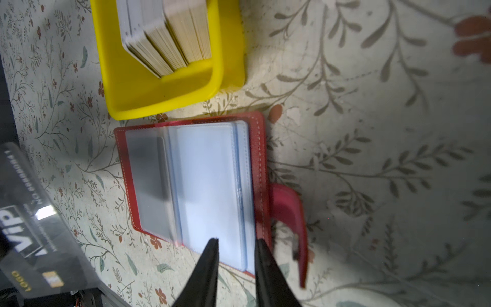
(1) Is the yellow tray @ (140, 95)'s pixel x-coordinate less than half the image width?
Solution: Yes
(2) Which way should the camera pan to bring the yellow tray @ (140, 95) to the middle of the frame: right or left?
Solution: Left
